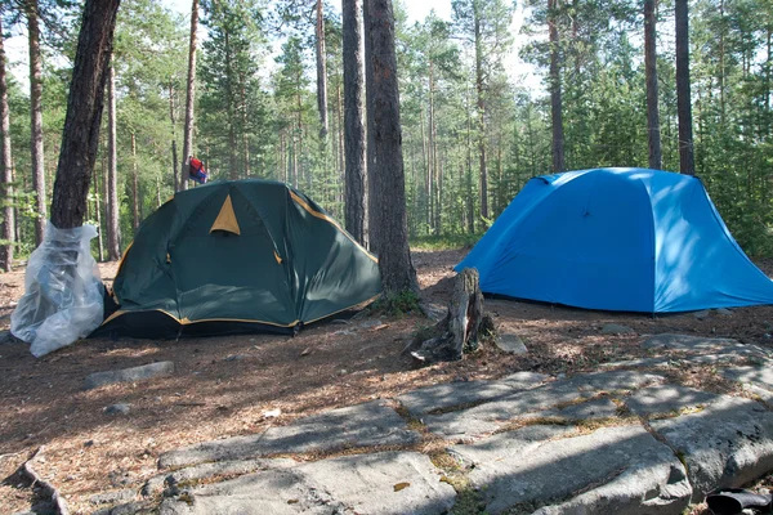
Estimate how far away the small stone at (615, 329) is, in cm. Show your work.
Opposite edges: (601, 329), (633, 331)
True size ≈ 33.4 cm
Apparent size = √((633 − 601)² + (331 − 329)²) = 32 px
Focal length ≈ 550 px
Depth = focal length × true size ÷ apparent size = 550 × 33.4 ÷ 32 = 574.1 cm
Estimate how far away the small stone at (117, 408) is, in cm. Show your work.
Opposite edges: (105, 408), (130, 409)
True size ≈ 19.1 cm
Apparent size = √((130 − 105)² + (409 − 408)²) = 25 px
Depth = focal length × true size ÷ apparent size = 550 × 19.1 ÷ 25 = 420.2 cm
